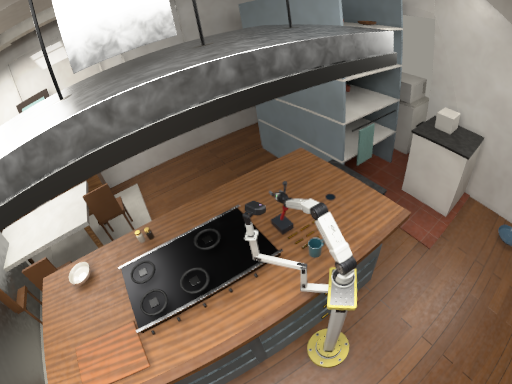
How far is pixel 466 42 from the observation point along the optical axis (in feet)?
6.745

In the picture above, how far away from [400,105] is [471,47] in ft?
5.215

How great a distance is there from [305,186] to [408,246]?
4.935 feet

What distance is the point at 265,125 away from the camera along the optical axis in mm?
4228

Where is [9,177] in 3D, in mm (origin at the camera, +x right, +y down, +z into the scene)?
(-608, -36, 450)

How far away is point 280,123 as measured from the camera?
381.3cm

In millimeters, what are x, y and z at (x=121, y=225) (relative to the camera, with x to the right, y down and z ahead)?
(-2004, 499, 3567)

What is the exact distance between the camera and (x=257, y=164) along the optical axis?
168.98 inches

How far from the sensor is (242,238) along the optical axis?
1802 millimetres

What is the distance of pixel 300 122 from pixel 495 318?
3313 millimetres

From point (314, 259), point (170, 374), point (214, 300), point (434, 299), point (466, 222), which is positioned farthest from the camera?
point (466, 222)

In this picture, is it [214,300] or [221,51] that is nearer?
[221,51]

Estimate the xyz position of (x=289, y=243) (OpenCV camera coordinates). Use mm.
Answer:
(226, 347, 1747)

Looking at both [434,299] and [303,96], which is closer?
[434,299]

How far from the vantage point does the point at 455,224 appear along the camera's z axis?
8.674ft

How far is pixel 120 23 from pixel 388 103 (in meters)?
3.261

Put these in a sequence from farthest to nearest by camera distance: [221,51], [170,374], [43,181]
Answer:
[170,374], [221,51], [43,181]

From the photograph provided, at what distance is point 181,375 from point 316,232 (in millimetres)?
1253

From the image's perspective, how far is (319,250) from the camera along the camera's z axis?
1.574 metres

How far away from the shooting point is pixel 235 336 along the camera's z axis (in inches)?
50.42

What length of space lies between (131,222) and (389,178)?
383.0 cm

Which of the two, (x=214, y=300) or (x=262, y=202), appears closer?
(x=214, y=300)

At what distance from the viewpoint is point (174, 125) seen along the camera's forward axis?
24.99 inches
